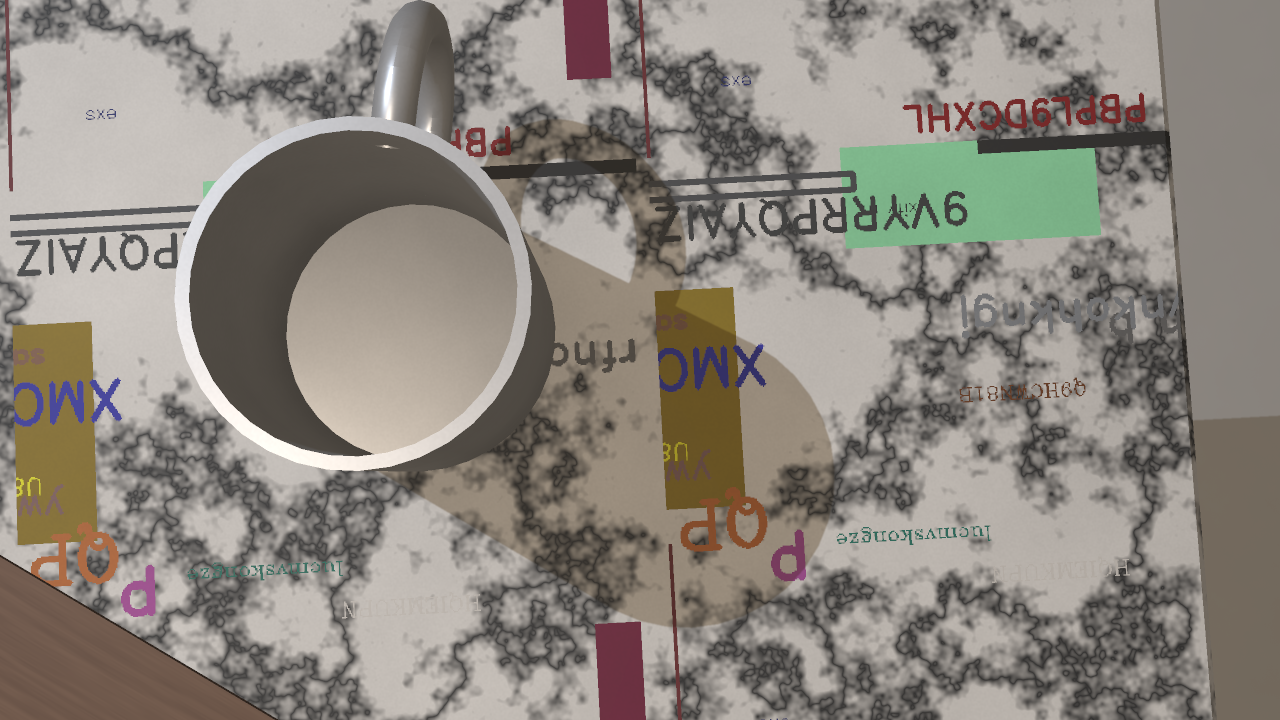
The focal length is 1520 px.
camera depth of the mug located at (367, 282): 40.5 cm
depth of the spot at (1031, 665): 40.2 cm
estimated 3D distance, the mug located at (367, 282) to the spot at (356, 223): 1.6 cm
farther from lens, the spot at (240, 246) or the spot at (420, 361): the spot at (420, 361)
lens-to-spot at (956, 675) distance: 40.2 cm
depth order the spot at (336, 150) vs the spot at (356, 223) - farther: the spot at (356, 223)
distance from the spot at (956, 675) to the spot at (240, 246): 21.3 cm
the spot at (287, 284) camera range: 39.6 cm
